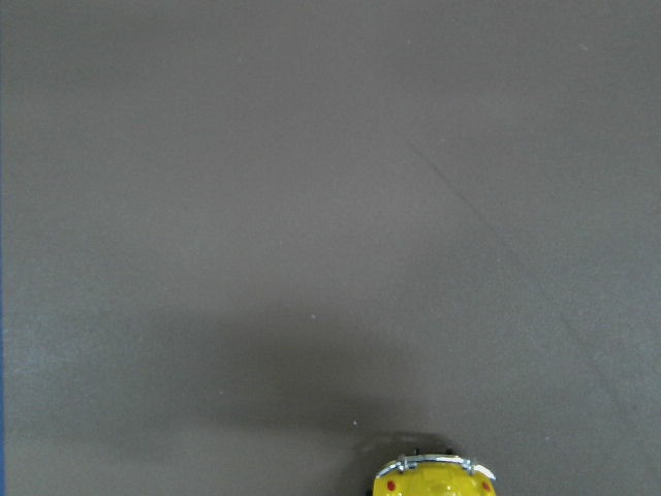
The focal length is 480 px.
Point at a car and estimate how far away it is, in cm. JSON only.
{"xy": [416, 474], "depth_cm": 16.7}
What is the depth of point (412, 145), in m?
0.18
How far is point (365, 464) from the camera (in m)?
0.18
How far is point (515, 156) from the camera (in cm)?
17.8
